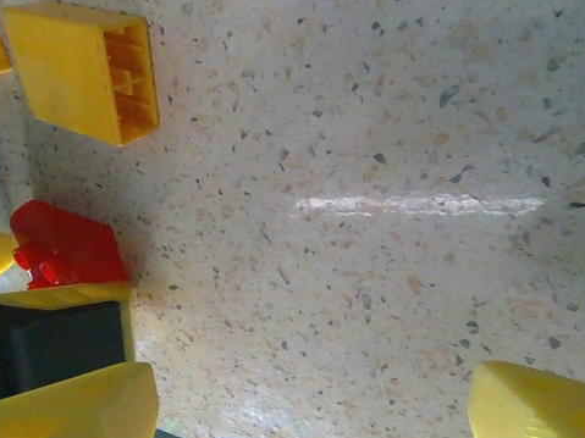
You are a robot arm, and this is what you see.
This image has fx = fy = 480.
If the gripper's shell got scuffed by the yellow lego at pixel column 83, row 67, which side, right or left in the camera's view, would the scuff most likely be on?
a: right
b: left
b: left
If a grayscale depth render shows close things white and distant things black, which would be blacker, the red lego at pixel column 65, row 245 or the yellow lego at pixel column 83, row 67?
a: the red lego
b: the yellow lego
a: the red lego
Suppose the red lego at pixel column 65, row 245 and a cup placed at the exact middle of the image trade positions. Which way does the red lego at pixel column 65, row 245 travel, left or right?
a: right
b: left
a: right
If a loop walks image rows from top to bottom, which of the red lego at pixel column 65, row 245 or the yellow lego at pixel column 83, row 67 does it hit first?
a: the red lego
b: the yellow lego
b: the yellow lego
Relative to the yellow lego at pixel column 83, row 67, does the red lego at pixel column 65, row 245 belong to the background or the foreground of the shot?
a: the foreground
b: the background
b: the background
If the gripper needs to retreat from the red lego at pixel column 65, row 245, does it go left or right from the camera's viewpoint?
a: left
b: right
b: right
